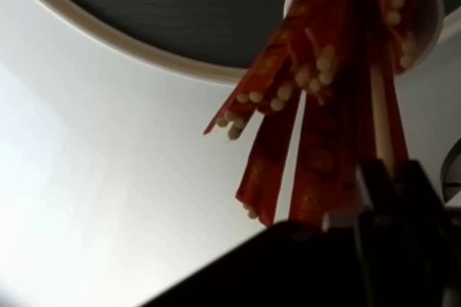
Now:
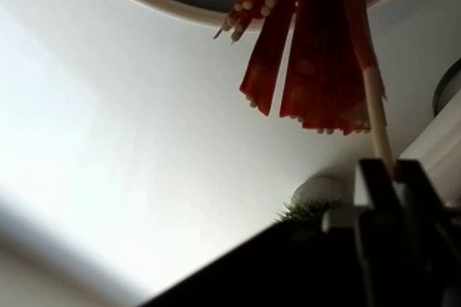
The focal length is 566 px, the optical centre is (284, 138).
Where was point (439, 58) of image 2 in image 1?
[454, 124]
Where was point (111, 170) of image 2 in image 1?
[72, 226]
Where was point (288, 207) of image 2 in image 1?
hidden
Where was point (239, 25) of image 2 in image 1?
[239, 118]
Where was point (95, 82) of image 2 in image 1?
[58, 130]
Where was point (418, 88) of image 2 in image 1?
[427, 154]
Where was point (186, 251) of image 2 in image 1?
out of view
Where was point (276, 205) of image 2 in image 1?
hidden
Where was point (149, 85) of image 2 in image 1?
[121, 137]
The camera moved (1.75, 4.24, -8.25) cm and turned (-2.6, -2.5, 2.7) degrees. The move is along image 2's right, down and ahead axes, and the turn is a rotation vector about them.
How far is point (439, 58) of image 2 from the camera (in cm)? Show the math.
Match in image 1: (454, 124)
Lens distortion: small
Without the rotation = (454, 124) rotated by (2.6, 2.5, -2.7) degrees = (480, 89)
Disparity in x = 480 − 439 = 41 px
Pixels from centre = 480 − 284 = 196 px
Depth = (focal length × move right − pixels from centre × move ahead) / disparity = (566 × 1.75 − 196 × (-8.25)) / 41 = (990.5 − (-1617)) / 41 = 2607.5 / 41 = 63.6 cm
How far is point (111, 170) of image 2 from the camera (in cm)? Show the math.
Match in image 1: (72, 226)
Lens distortion: small
Without the rotation = (72, 226) rotated by (2.6, 2.5, -2.7) degrees = (105, 208)
Disparity in y = 208 − 170 = 38 px
Pixels from centre = 208 − 138 = 70 px
Depth = (focal length × move down − pixels from centre × move ahead) / disparity = (566 × 4.24 − 70 × (-8.25)) / 38 = (2399.84 − (-577.5)) / 38 = 2977.34 / 38 = 78.4 cm
